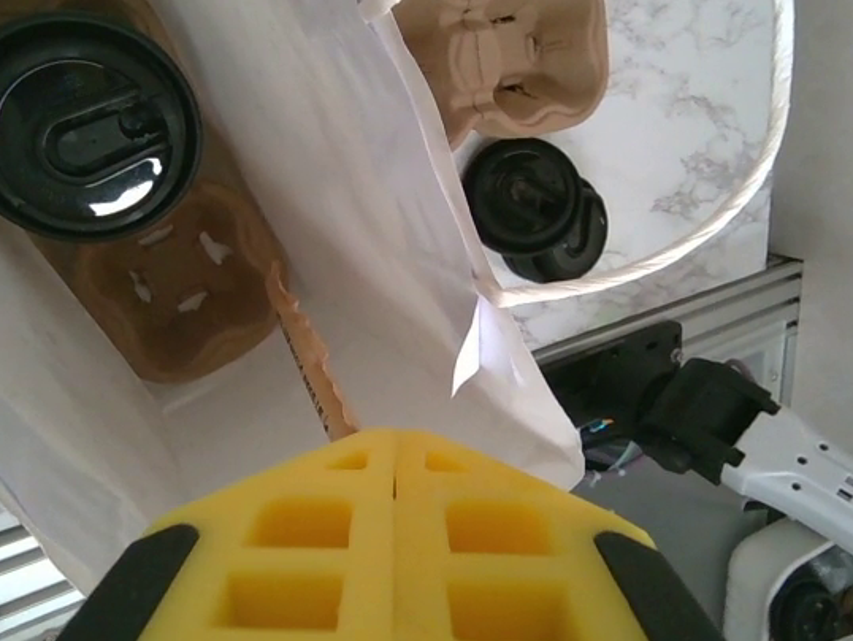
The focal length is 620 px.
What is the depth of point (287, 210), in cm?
30.3
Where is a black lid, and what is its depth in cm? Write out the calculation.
Location: (73, 118)
Endpoints: (74, 13), (74, 240)
Span in pixels = 240 − 13 = 227 px
True span ≈ 8.3 cm
Distance from the camera = focal length × true span ÷ span in pixels = 620 × 8.3 ÷ 227 = 22.7 cm
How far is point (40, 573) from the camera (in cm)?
38.3
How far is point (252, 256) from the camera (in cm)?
35.8
